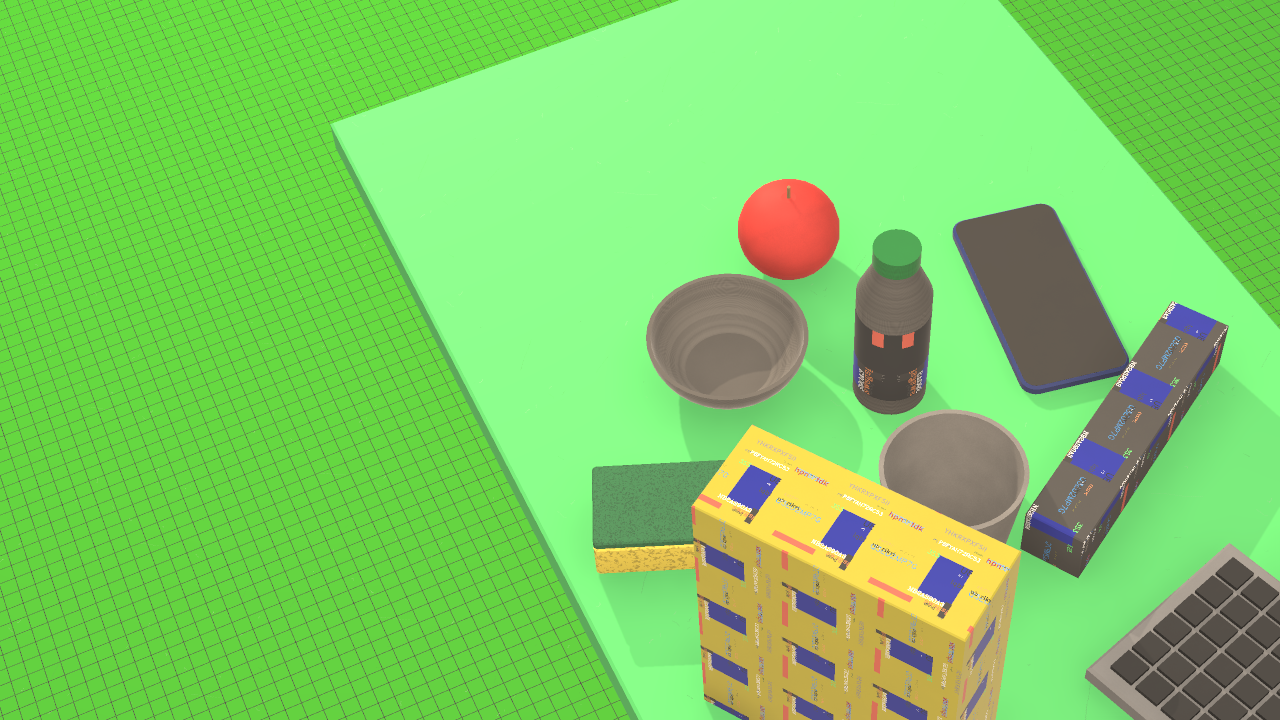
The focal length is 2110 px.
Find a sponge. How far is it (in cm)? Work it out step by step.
Position in the image: (646, 514)
Opposite edges: (656, 463), (662, 569)
Apparent span = sqrt((662 - 656)^2 + (569 - 463)^2) = 106 px
True span: about 6.7 cm
Depth = focal length * true span / apparent span = 2110 * 6.7 / 106 = 133.4 cm
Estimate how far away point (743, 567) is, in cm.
111.3
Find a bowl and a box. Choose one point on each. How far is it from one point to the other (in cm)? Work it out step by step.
Bowl: pixel (727, 340), depth: about 142.3 cm
Box: pixel (843, 595), depth: about 107.5 cm
Gap across the image: about 14.0 cm
Depth gap = 142.3 - 107.5 = 34.8 cm
Total distance = sqrt(gap across the image^2 + depth gap^2) = sqrt(14.0^2 + 34.8^2) = 37.5 cm
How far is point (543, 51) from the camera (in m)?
1.614
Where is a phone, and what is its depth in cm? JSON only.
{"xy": [1039, 299], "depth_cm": 142.4}
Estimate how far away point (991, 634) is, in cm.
109.1
